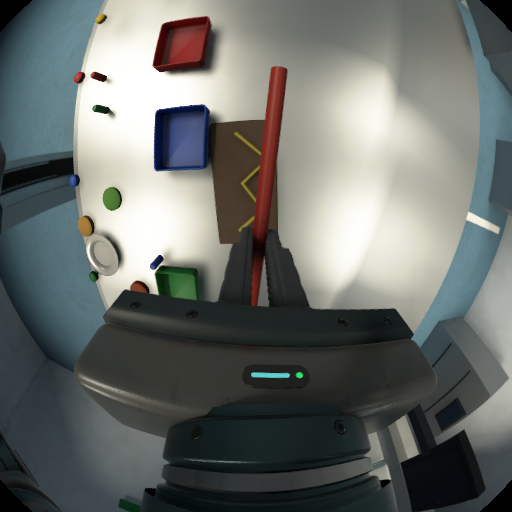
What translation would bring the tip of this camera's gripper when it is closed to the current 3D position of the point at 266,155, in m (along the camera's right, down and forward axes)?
(0.006, -0.063, -0.057)

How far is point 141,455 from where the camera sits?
169.4 cm

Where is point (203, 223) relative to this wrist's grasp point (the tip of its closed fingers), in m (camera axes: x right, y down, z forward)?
(-0.100, -0.043, 0.162)

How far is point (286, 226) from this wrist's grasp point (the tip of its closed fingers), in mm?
178

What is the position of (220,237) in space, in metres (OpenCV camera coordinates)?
(-0.065, -0.034, 0.373)

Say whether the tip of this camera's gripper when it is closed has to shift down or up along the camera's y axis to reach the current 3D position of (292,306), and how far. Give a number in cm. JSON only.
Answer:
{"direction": "down", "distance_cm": 4.2}

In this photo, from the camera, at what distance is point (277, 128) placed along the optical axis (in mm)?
140

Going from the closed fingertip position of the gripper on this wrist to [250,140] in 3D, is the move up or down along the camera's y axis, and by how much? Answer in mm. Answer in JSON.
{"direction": "up", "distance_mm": 170}

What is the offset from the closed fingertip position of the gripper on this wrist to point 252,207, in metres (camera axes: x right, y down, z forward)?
(-0.009, -0.067, 0.141)

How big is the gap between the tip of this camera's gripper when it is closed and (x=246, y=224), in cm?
15.5

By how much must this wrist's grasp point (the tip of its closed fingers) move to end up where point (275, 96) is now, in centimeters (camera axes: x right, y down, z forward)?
(1.3, -10.7, -8.2)

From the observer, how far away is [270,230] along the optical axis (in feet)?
0.65

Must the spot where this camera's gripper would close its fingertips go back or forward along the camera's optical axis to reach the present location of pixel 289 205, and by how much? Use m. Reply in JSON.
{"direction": "forward", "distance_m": 0.148}

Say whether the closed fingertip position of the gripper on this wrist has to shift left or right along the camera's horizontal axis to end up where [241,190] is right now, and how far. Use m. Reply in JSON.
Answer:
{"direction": "left", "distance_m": 0.027}

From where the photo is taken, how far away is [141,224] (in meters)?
0.37

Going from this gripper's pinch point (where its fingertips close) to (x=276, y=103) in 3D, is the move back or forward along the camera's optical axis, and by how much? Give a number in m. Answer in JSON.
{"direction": "back", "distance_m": 0.079}

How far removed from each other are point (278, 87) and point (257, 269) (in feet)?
0.55

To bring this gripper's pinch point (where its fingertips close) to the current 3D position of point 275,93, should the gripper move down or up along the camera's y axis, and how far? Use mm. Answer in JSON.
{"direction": "up", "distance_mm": 110}
